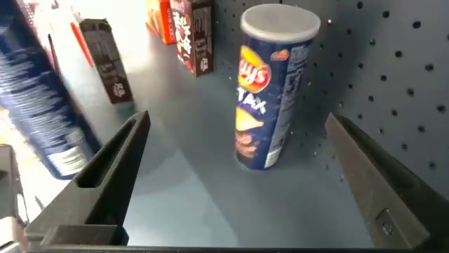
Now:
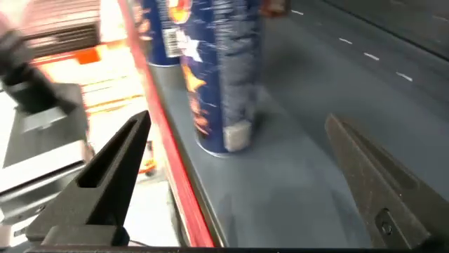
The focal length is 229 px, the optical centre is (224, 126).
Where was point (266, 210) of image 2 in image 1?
out of view
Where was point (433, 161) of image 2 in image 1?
[326, 220]
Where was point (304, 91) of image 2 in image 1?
[226, 157]
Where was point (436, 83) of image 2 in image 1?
[325, 153]
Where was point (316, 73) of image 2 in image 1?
hidden
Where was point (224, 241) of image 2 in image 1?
out of view
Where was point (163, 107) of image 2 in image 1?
hidden
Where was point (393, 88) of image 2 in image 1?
[299, 149]
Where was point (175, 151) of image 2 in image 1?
hidden
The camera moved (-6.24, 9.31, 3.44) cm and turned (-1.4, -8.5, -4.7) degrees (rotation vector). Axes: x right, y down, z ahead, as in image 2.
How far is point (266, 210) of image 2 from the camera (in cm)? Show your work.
Same point in image 1: out of view, so can't triangulate
Depth by eye ≈ 21.7 cm
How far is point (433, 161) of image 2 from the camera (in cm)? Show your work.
Same point in image 1: (326, 220)
Lens distortion: small
Without the rotation = (326, 220) rotated by (1.4, 8.5, 4.7) degrees = (360, 231)
Parallax in x = 360 − 433 = -73 px
Pixels from centre = 360 − 224 = 136 px
Depth = (focal length × move right − pixels from centre × move ahead) ÷ parallax = (229 × (-6.24) − 136 × 3.44) ÷ (-73) = (-1428.96 − 467.84) ÷ (-73) = -1896.8 ÷ (-73) = 26.0 cm
